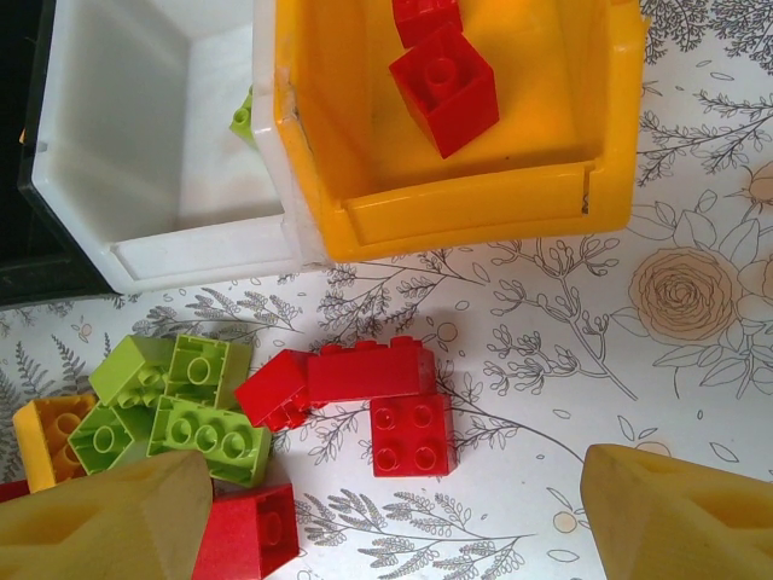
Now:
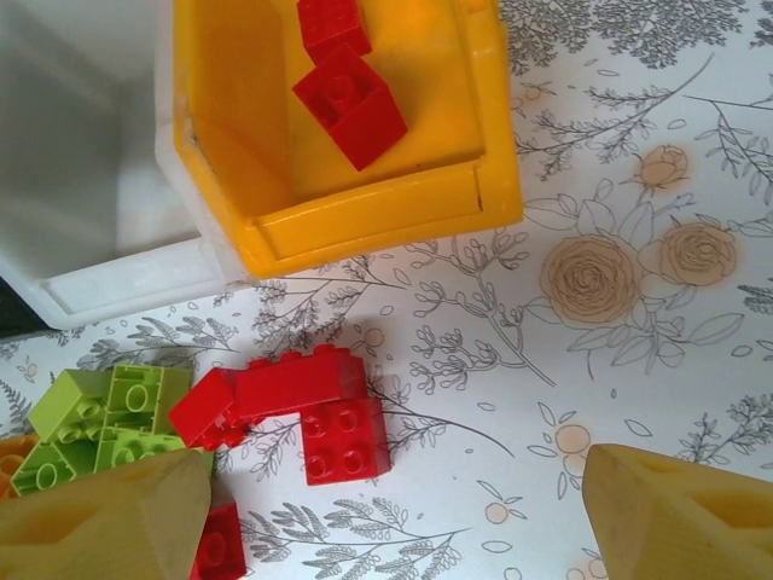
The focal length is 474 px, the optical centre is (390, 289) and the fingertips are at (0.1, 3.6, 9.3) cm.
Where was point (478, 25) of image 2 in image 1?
[620, 18]
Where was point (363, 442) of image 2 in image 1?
[436, 439]
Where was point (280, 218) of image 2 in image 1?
[370, 202]
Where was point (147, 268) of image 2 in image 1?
[221, 241]
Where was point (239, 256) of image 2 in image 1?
[322, 238]
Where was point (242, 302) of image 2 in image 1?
[308, 282]
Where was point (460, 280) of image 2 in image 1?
[543, 282]
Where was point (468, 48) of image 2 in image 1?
[605, 42]
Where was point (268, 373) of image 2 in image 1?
[342, 361]
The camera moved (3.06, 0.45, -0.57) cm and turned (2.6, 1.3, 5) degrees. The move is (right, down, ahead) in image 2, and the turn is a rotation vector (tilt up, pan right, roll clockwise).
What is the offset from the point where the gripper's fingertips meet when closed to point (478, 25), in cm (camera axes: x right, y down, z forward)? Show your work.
In image 1: (620, 18)
Lens distortion: small
Corrected for the turn = (620, 18) rotated by (-2.6, -1.3, -5) degrees = (579, 31)
Shift in x = 579 - 478 = 101 px
Pixels from centre = 579 - 390 = 189 px
Depth = (focal length · move right - pixels from centre · move ahead) / shift = (474 · 3.06 - 189 · (-0.57)) / 101 = (1450.44 - (-107.73)) / 101 = 1558.17 / 101 = 15.4 cm
Right of the camera = (x - centre x) · depth / focal length = (478 - 390) · 15.4 / 474 = 2.9 cm
Down from the camera = (y - centre y) · depth / focal length = (25 - 289) · 15.4 / 474 = -8.6 cm
From the fingertips = (right, down, depth) - fingertips = (2.9, -8.6, 15.4) - (0.1, 3.6, 9.3) = (2.8, -12.2, 6.1) cm
Would closing now pinch that exact spot? no
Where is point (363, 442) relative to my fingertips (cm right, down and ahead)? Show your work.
In image 1: (436, 439)
Lens distortion: small
Corrected for the turn = (436, 439) rotated by (-2.6, -1.3, -5) degrees = (440, 458)
Shift in x = 440 - 363 = 77 px
Pixels from centre = 440 - 390 = 50 px
Depth = (focal length · move right - pixels from centre · move ahead) / shift = (474 · 3.06 - 50 · (-0.57)) / 77 = (1450.44 - (-28.5)) / 77 = 1478.94 / 77 = 19.2 cm
Right of the camera = (x - centre x) · depth / focal length = (363 - 390) · 19.2 / 474 = -1.1 cm
Down from the camera = (y - centre y) · depth / focal length = (442 - 289) · 19.2 / 474 = 6.2 cm
From the fingertips = (right, down, depth) - fingertips = (-1.1, 6.2, 19.2) - (0.1, 3.6, 9.3) = (-1.2, 2.6, 9.9) cm
Would closing now pinch that exact spot? no
